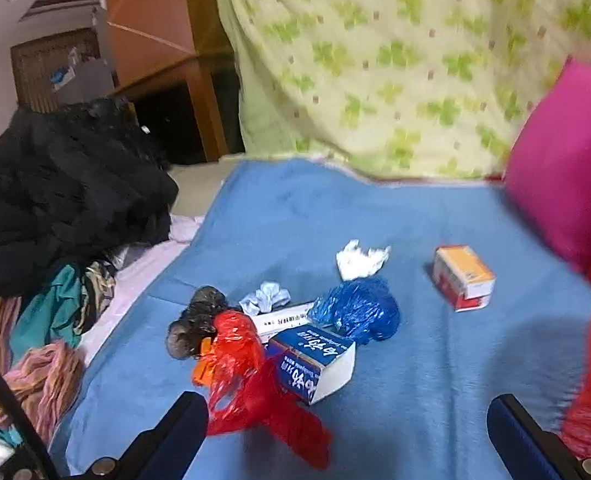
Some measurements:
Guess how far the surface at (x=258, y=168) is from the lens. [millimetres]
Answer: It's about 843 millimetres away.
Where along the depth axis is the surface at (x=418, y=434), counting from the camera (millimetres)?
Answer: Maybe 259 millimetres.
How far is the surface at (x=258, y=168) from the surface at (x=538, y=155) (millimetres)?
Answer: Straight line: 635 millimetres.
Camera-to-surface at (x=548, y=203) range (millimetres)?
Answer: Somewhere near 462 millimetres.
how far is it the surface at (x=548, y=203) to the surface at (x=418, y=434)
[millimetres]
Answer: Somewhere around 458 millimetres.
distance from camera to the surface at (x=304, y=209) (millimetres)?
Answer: The depth is 737 millimetres.
